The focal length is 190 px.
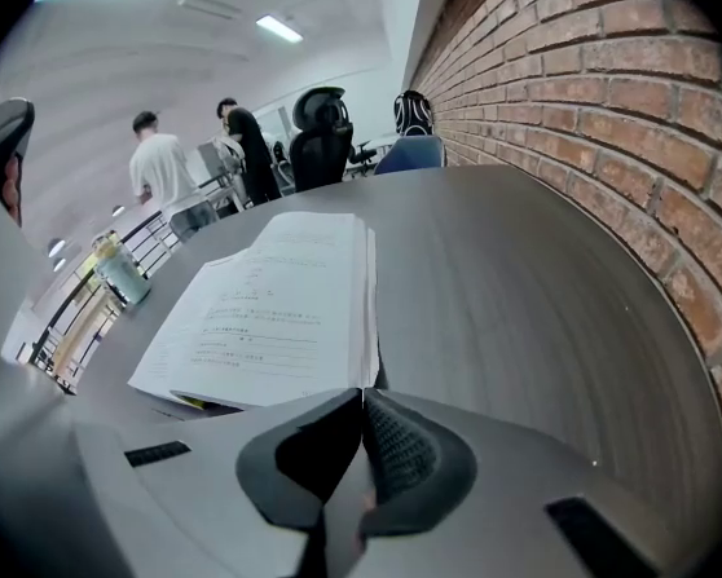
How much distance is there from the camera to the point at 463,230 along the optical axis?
9.59 inches

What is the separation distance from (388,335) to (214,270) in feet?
1.138

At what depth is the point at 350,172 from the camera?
4.277 m

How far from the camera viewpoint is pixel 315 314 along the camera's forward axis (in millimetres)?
176

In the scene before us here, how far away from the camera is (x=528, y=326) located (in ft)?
0.425

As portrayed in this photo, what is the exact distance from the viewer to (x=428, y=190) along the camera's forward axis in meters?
0.375

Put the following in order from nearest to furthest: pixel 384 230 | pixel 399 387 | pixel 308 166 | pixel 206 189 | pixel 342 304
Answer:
pixel 399 387
pixel 342 304
pixel 384 230
pixel 308 166
pixel 206 189

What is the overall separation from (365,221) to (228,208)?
11.590 feet

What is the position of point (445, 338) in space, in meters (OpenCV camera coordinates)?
(0.066, 0.038, 0.143)

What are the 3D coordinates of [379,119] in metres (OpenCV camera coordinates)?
(0.397, -3.708, 3.504)

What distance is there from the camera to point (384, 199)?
0.379m

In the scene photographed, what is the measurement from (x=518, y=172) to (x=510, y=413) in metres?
0.582

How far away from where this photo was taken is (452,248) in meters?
0.221

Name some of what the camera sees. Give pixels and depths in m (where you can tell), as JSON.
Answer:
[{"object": "red brick wall", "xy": [617, 153]}, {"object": "smooth grey table", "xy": [527, 295], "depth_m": 0.150}, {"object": "thick white paperbound book", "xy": [268, 308]}]

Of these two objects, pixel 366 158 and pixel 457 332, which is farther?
pixel 366 158

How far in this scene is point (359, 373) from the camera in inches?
5.24

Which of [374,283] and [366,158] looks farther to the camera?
[366,158]

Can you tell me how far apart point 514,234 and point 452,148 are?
3.938 ft
